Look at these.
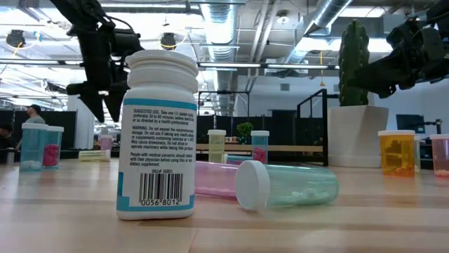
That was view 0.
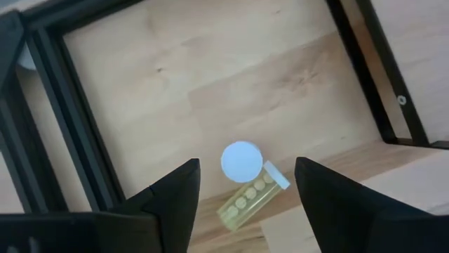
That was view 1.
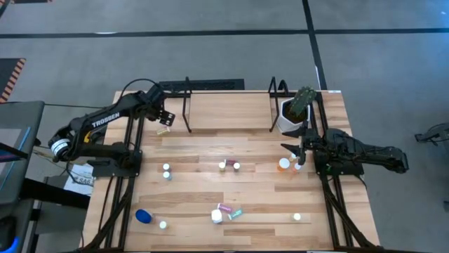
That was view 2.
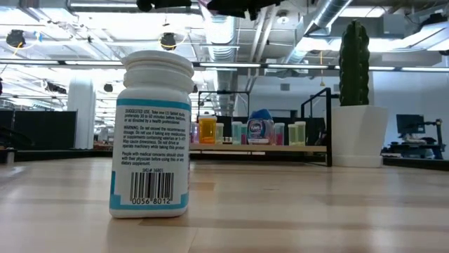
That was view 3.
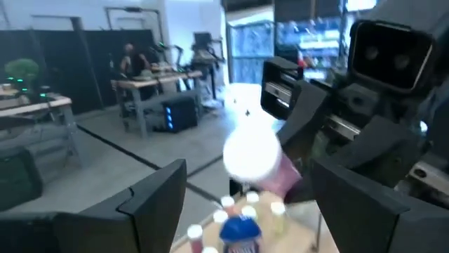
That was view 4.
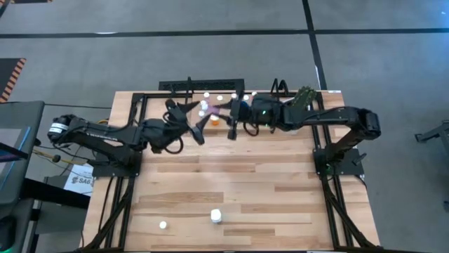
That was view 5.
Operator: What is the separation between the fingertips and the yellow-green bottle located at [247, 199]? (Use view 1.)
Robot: The straight-line distance between the gripper tips and the yellow-green bottle located at [247, 199] is 0.094 metres.
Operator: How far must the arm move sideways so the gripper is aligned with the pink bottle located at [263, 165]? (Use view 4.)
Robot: Lining my fingers up with the pink bottle located at [263, 165] takes a sideways move of 0.007 metres to the right.
